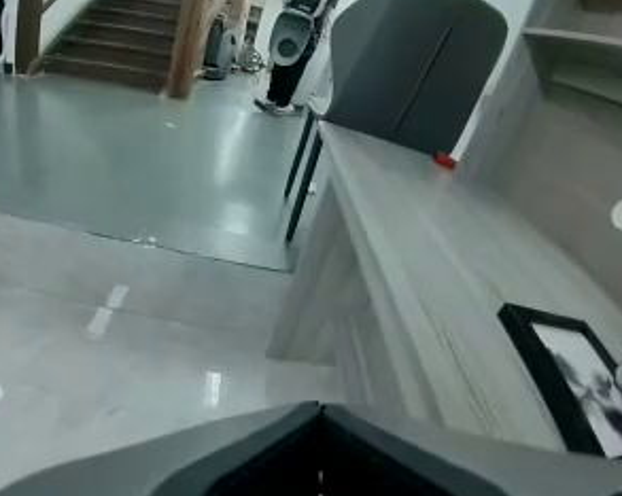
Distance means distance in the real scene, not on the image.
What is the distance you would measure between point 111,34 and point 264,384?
10.457ft

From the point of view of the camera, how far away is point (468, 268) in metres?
0.301

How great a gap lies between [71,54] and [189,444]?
3.468 metres

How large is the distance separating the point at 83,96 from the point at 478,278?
2526 millimetres

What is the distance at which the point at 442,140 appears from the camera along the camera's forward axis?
80.7 centimetres

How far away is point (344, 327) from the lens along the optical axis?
88.4 centimetres

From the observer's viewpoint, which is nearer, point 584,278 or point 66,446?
point 584,278

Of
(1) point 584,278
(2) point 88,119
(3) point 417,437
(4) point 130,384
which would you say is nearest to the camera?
(3) point 417,437

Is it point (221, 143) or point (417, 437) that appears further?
point (221, 143)

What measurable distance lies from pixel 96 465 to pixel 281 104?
324.1 cm

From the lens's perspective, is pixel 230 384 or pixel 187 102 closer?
pixel 230 384

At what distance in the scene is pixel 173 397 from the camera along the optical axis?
79.9cm

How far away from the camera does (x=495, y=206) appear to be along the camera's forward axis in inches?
21.56

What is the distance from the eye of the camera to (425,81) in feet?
2.269

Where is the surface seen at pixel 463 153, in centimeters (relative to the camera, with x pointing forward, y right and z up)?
(66.2, 34.1, 21.2)

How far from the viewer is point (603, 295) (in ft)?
1.237

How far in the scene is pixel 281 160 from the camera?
68.56 inches

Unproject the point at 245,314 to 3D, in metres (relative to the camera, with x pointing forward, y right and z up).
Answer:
(0.996, -0.209, -0.213)

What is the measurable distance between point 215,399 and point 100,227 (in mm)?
592

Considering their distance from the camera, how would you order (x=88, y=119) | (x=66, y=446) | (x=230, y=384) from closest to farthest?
1. (x=66, y=446)
2. (x=230, y=384)
3. (x=88, y=119)

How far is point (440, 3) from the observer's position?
56.0 centimetres

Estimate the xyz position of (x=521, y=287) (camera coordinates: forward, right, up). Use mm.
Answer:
(305, 223, -42)

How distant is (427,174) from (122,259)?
82.1 centimetres
